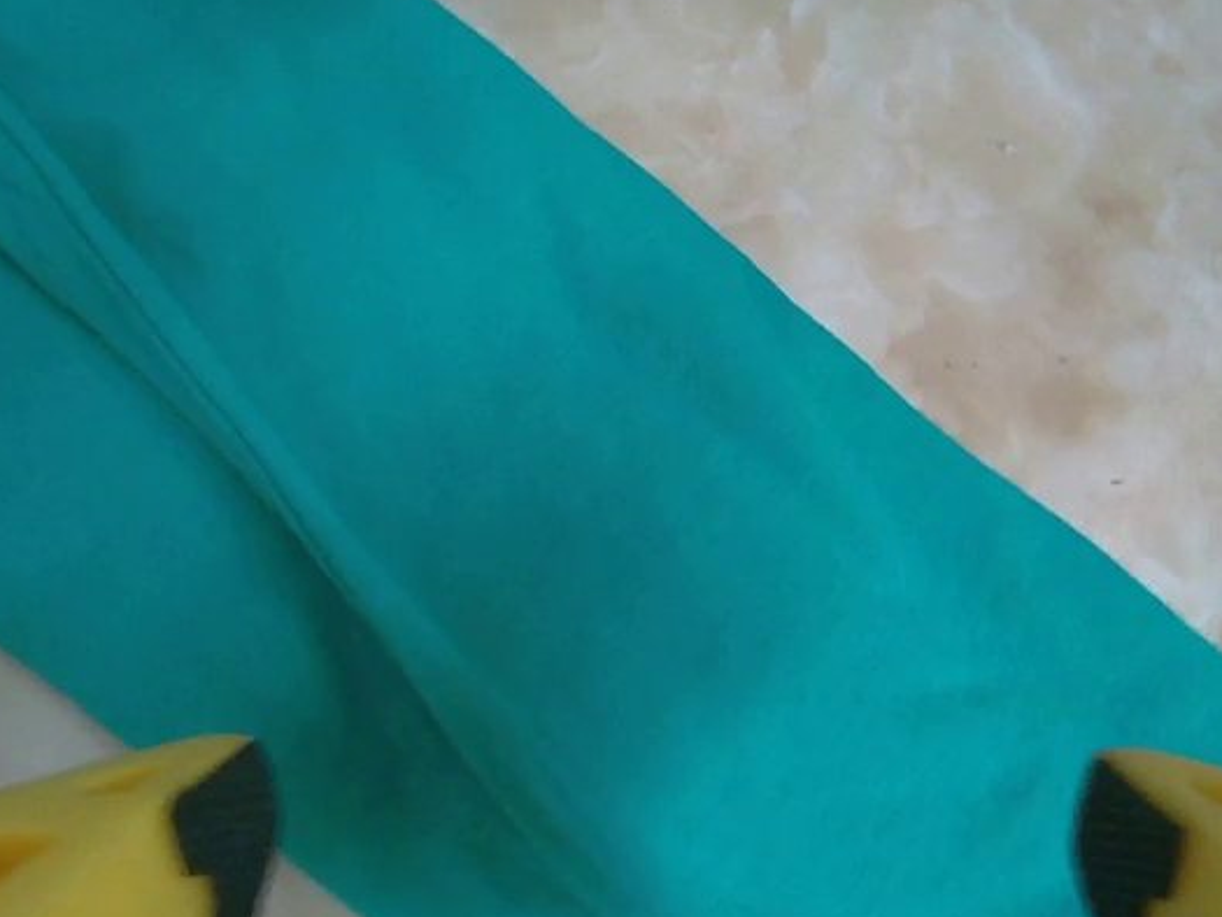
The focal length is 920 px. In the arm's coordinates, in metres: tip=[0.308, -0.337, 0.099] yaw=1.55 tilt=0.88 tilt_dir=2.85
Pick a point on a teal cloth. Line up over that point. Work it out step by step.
Teal cloth: pixel (385, 445)
Where the gripper would land: (537, 802)
Error right in the picture: about -0.034 m
Error up in the picture: about 0.064 m
Picture right, in the arm's axes = (cos(yaw), sin(yaw)) = (cos(1.55), sin(1.55)) = (0.021, 1.000)
Picture up, in the arm's axes = (-sin(yaw), cos(yaw)) = (-1.000, 0.021)
Move = error right * picture right + error up * picture up = -0.034 * (0.021, 1.000) + 0.064 * (-1.000, 0.021) = (-0.065, -0.033) m
Target = tip + move = (0.308, -0.337) + (-0.065, -0.033) = (0.243, -0.370) m
Distance to move = sqrt((-0.065)^2 + (-0.033)^2) = 0.073 m
Already lined up (within 0.02 m)? 0.073 >= 0.02, so no
